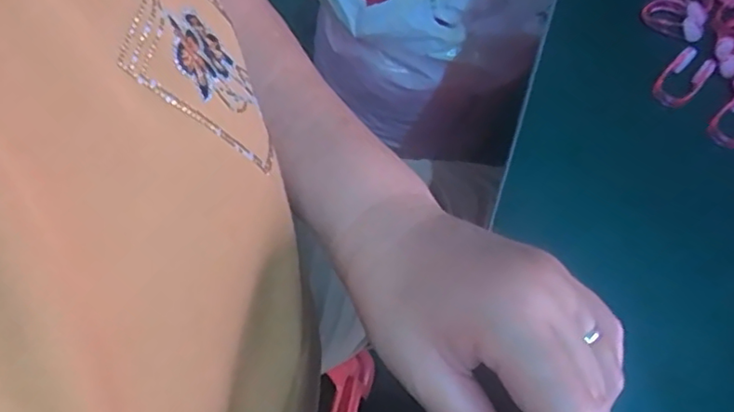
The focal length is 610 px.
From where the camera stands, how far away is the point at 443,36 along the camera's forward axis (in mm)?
756

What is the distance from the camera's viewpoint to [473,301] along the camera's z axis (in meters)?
0.227

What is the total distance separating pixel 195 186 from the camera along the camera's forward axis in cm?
20.0

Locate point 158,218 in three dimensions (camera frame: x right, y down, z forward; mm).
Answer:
(-64, 4, 186)

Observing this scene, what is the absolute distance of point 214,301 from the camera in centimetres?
20.8

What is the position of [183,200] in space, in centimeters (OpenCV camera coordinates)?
(-5.9, -0.2, 19.5)

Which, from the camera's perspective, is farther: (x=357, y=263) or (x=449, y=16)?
(x=449, y=16)

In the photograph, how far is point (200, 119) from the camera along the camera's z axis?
0.669ft

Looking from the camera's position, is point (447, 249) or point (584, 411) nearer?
point (584, 411)

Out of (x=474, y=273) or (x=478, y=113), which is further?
(x=478, y=113)

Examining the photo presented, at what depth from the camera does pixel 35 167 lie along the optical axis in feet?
0.493

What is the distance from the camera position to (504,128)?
0.830 metres

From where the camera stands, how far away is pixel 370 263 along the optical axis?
0.256 metres

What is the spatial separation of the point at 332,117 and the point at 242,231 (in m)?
0.104

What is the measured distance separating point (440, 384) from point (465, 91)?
659 millimetres

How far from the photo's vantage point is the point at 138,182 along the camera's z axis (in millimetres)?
180

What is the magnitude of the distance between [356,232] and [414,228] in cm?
2.5

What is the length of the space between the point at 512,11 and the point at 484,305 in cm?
77.4

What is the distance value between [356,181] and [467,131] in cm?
61.5

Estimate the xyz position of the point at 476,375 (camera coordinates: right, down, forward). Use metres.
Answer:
(0.045, 0.069, 0.248)

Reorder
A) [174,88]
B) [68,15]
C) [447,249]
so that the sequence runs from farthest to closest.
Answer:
[447,249] → [174,88] → [68,15]

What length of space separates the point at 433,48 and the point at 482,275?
58.9 centimetres

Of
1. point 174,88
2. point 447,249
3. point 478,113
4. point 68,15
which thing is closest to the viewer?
point 68,15
